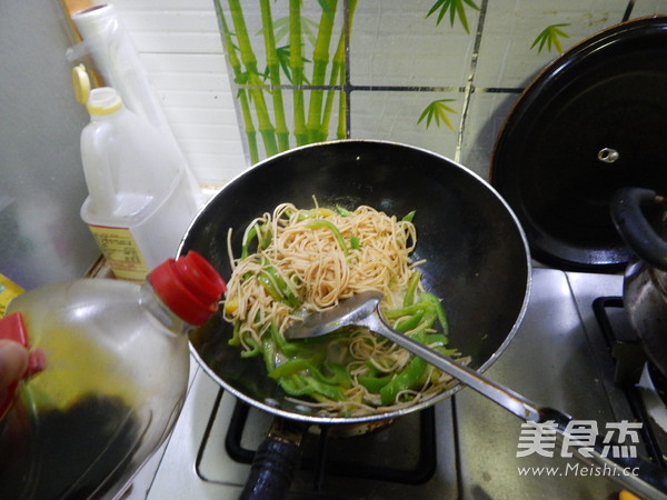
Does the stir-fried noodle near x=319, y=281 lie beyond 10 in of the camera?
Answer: Yes.
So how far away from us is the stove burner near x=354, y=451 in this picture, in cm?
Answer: Close to 44.4 cm.
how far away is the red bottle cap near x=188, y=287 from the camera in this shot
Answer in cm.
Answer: 30.8 cm.
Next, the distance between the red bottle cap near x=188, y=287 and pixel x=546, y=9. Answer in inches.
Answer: ~16.9 in
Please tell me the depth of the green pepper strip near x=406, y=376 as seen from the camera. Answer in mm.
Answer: 441 mm from the camera.
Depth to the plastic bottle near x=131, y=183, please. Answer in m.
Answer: Around 0.553 m.
